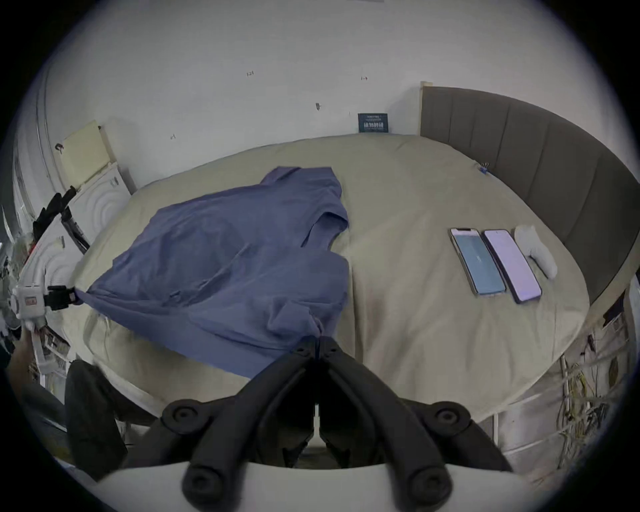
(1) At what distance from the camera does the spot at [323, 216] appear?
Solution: about 346 millimeters
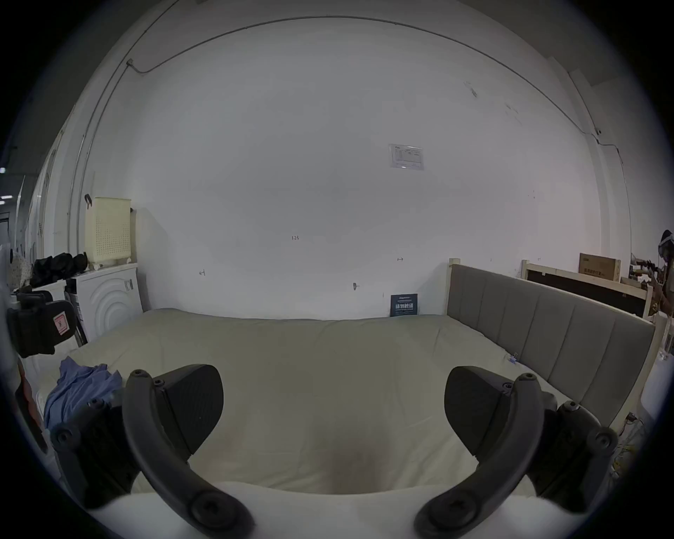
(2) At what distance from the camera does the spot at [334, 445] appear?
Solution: about 336 millimeters
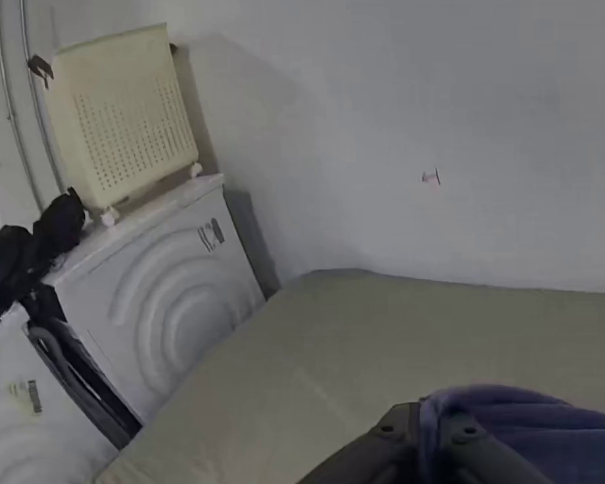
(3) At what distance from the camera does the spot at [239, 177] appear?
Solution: about 1235 millimeters
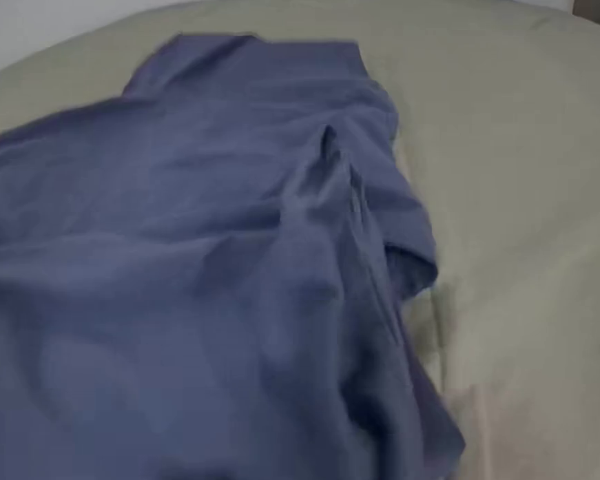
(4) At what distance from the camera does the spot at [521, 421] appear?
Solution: about 118 millimeters
